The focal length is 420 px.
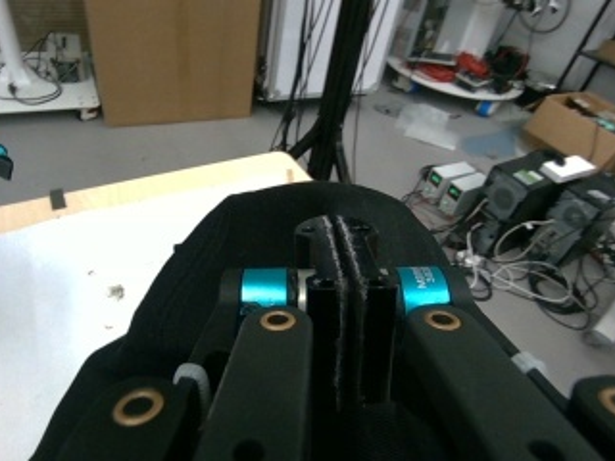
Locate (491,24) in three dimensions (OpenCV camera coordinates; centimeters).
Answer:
(124.5, -140.6, 287.4)

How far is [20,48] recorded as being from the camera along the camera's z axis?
196.0cm

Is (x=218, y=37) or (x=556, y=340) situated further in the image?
(x=218, y=37)

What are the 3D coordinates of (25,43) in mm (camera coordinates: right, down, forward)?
(-1495, -996, 2137)

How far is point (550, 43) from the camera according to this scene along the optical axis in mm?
3029

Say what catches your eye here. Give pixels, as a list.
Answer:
- hat [335, 225]

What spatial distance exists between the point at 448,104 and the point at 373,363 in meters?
3.06

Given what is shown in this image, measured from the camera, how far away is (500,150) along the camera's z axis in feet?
8.18

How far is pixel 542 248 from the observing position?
1.72 m

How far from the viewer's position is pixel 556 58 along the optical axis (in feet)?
9.94

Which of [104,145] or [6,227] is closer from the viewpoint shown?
[6,227]

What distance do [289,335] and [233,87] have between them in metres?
2.18

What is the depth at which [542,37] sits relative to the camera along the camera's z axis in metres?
3.05

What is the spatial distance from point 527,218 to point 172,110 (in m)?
1.68

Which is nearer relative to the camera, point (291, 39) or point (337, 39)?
point (337, 39)

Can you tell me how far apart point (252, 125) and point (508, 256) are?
1.38 meters

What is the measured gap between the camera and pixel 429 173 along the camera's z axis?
76.41 inches

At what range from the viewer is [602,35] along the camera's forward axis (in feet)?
9.30
